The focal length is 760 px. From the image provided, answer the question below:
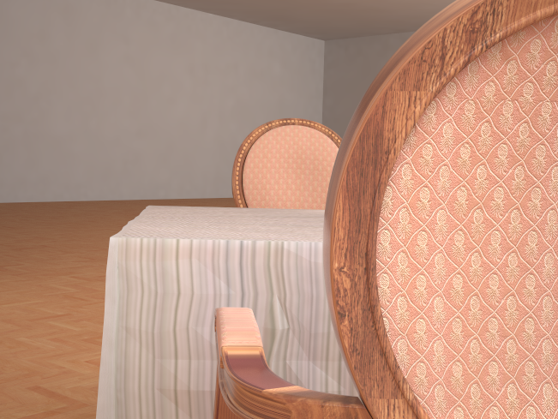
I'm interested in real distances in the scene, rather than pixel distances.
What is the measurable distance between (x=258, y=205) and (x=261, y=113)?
614 inches

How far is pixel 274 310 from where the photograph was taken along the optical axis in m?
1.06

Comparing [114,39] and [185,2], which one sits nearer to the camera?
[114,39]

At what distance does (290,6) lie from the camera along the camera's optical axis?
15.3 m

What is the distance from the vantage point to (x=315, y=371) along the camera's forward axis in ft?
3.53

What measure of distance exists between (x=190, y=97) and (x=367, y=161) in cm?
1571

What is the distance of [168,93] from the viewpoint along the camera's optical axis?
50.6 ft

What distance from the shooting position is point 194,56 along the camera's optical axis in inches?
627

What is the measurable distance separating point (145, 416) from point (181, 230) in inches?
11.0

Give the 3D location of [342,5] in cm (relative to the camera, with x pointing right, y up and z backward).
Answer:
(127, 409, -1513)

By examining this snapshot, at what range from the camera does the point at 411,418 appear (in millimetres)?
533

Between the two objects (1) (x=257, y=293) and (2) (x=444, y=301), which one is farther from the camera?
(1) (x=257, y=293)

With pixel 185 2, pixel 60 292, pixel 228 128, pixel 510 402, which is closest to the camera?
pixel 510 402

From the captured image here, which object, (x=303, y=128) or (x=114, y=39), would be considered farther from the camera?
(x=114, y=39)

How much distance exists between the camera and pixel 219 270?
3.46ft

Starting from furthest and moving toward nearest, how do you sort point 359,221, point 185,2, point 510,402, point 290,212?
point 185,2 → point 290,212 → point 510,402 → point 359,221

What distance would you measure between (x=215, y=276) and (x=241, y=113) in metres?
16.3

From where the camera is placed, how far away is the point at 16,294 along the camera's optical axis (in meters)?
4.30

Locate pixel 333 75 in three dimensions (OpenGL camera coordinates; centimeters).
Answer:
(138, 342, -1937)

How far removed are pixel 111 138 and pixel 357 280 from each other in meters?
14.3

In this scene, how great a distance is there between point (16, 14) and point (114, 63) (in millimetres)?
2197

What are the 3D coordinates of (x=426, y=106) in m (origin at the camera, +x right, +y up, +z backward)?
(0.09, 0.07, -0.49)

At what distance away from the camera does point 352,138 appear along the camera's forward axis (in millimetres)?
505
